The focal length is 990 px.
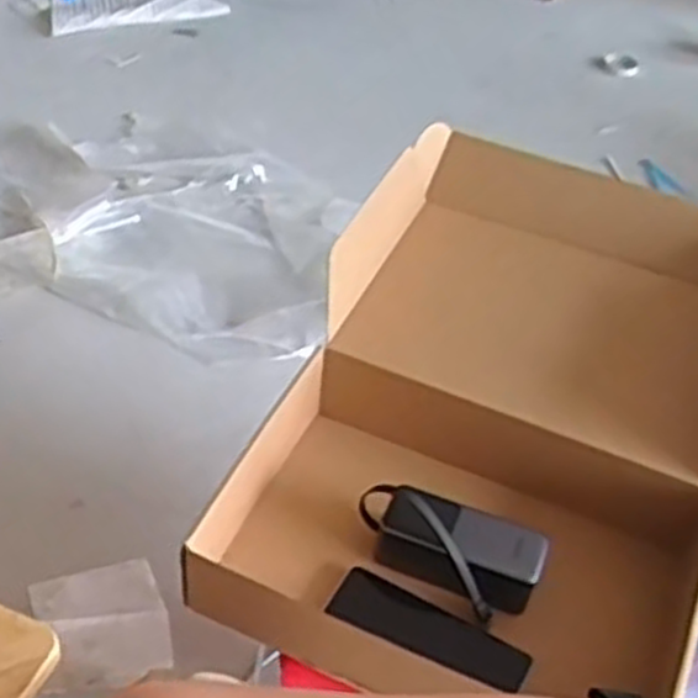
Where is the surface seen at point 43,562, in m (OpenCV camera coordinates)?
(-0.435, 0.304, 1.357)

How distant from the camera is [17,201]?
1.928 meters

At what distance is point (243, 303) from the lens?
176.0 cm

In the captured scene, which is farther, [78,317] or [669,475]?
[78,317]

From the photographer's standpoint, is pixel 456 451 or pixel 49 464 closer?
pixel 456 451

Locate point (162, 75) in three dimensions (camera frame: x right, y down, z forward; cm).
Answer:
(-44.1, -63.4, 238.5)

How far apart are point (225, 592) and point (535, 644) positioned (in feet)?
1.098

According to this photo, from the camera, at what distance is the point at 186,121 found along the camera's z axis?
234.1 centimetres

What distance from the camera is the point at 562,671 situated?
0.903 metres

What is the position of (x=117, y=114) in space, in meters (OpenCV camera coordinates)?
(-0.511, -0.513, 2.220)

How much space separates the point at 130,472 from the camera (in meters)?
1.485

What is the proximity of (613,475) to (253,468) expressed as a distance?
31.4 cm

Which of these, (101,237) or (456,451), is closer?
(456,451)

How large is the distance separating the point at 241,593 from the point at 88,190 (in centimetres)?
140.4

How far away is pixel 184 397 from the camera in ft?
5.302

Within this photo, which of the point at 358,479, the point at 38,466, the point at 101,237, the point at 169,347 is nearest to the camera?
the point at 358,479

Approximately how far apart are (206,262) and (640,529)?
1.131 metres

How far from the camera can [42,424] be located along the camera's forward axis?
1.517 metres

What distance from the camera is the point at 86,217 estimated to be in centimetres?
190.8

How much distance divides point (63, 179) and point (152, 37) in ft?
2.235

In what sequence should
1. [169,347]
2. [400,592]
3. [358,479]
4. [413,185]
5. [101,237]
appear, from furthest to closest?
[101,237] > [169,347] > [413,185] > [358,479] > [400,592]

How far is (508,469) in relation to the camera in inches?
36.34

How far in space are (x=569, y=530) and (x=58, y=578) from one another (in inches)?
28.40
